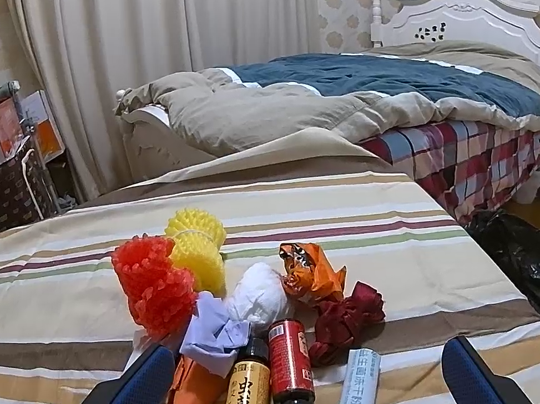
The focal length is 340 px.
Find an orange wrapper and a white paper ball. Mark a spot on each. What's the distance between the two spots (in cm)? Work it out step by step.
Orange wrapper: pixel (310, 275), depth ≈ 22.6 cm
White paper ball: pixel (256, 298), depth ≈ 21.4 cm
Gap in the image plane ≈ 3.7 cm
Depth gap = 22.6 - 21.4 = 1.2 cm
Straight-line distance = sqrt(gap in the image plane^2 + depth gap^2) = sqrt(3.7^2 + 1.2^2) = 3.9 cm
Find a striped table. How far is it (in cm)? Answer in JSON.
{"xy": [24, 320], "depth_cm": 23.9}
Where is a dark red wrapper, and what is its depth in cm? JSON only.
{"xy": [342, 320], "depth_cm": 20.6}
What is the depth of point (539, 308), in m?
0.411
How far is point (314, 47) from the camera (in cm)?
230.4
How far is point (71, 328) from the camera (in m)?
0.233
